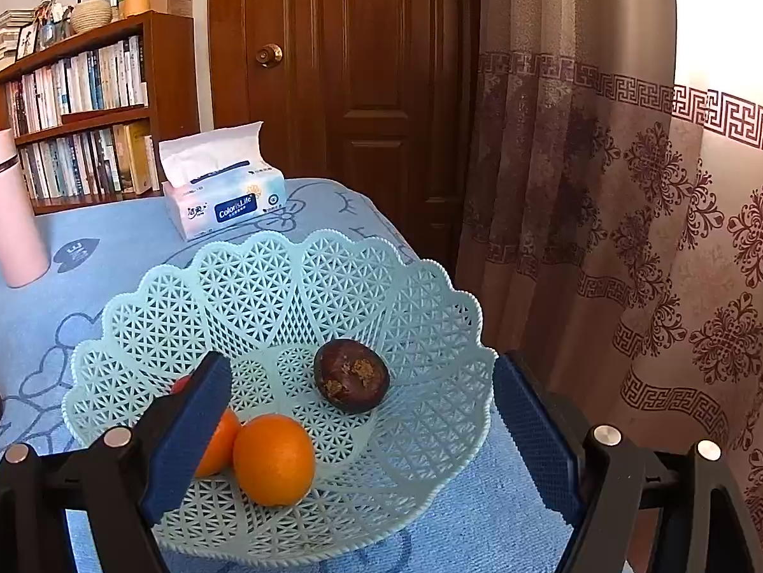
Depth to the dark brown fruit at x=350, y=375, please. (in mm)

It's roughly 194 mm from the lens.

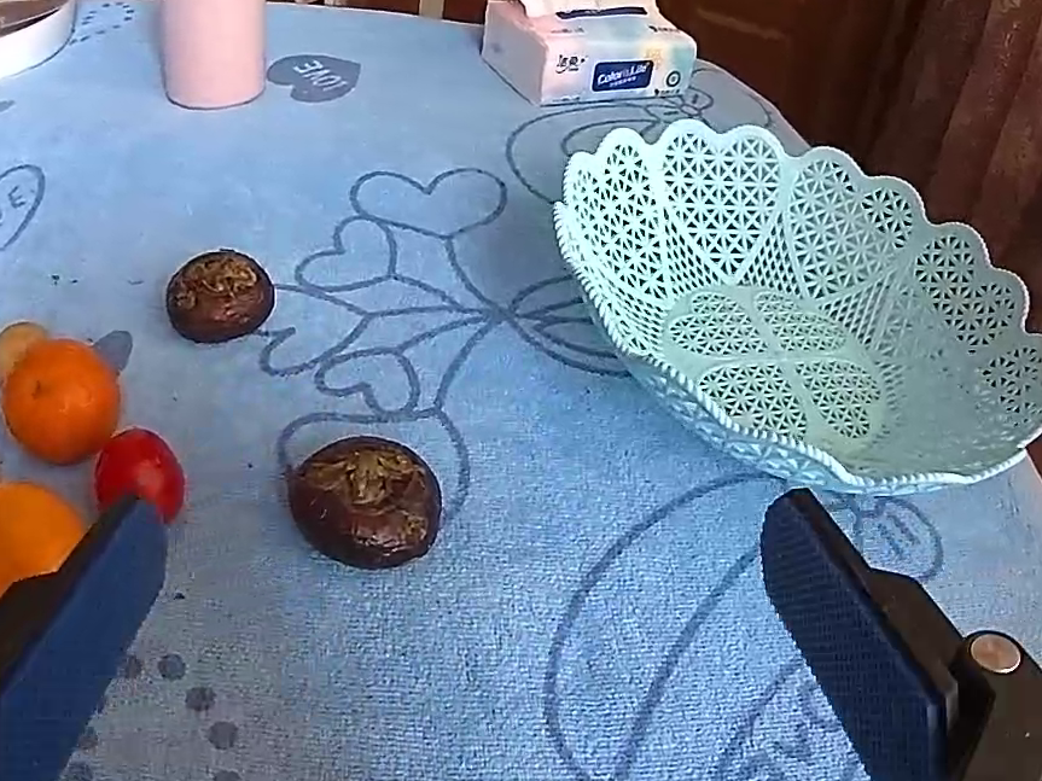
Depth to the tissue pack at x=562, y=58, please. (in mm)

It's roughly 453 mm from the lens.

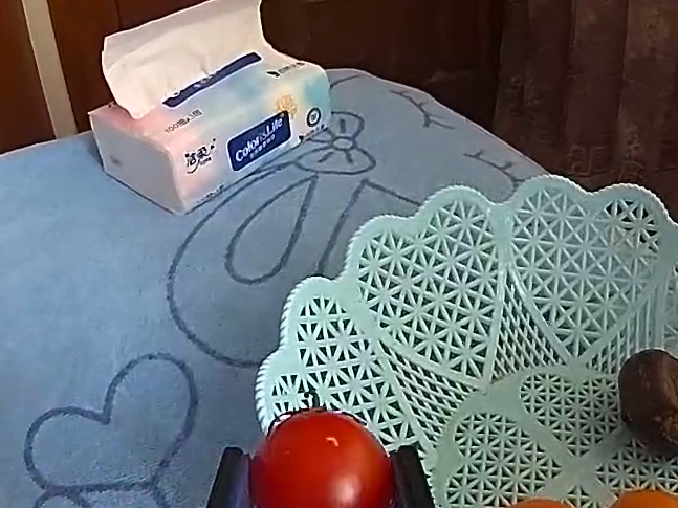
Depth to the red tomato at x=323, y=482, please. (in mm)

It's roughly 106 mm from the lens.

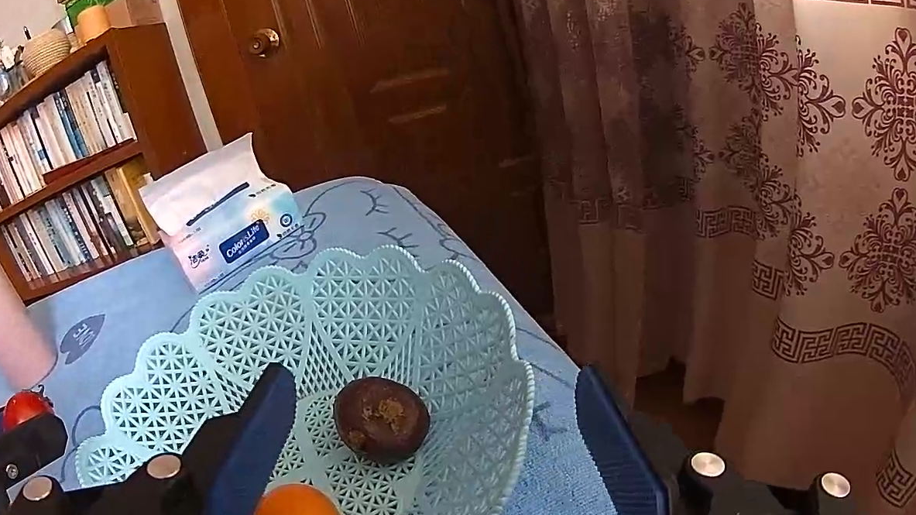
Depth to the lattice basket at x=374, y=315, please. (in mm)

It's roughly 259 mm from the lens.

